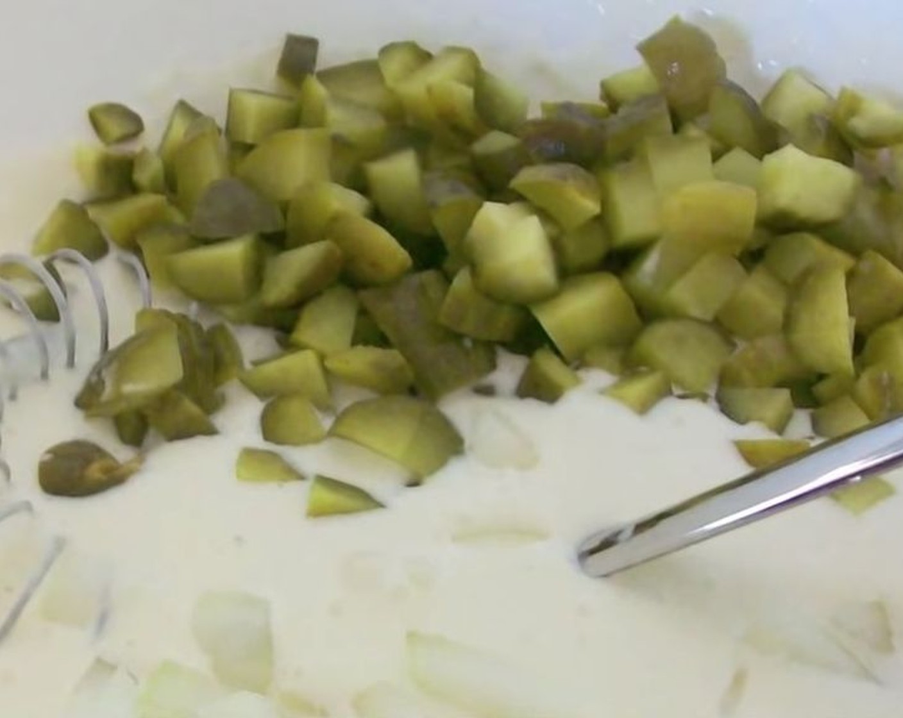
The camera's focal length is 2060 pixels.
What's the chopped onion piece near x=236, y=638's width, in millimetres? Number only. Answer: 8
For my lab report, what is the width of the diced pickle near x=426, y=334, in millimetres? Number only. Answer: 9
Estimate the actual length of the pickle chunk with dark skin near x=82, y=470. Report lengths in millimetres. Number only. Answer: 12
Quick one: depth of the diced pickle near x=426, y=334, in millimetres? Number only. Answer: 252
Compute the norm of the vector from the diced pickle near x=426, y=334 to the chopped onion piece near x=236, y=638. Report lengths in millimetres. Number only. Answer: 48
